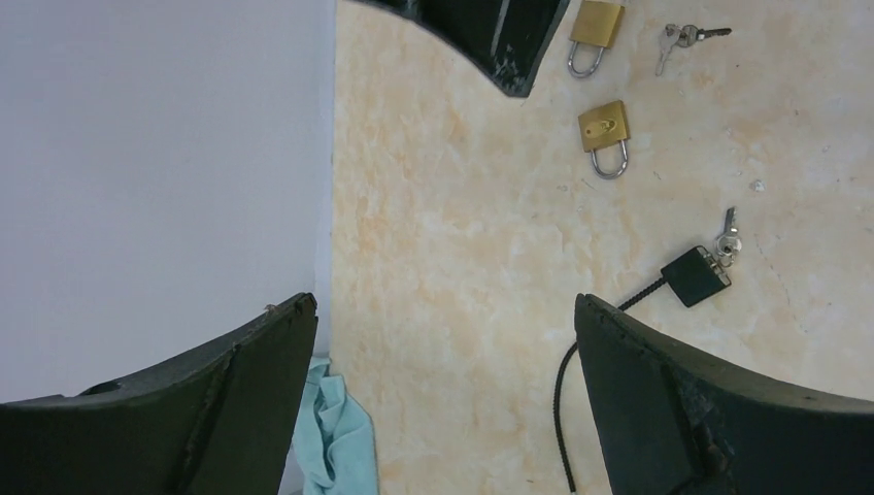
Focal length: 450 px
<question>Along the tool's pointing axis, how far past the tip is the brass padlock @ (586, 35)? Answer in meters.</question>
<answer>0.281</answer>
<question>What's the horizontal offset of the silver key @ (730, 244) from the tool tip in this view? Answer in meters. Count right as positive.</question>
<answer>+0.197</answer>
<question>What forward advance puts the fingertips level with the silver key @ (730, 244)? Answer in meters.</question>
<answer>0.117</answer>
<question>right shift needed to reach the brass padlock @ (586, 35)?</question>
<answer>Yes</answer>
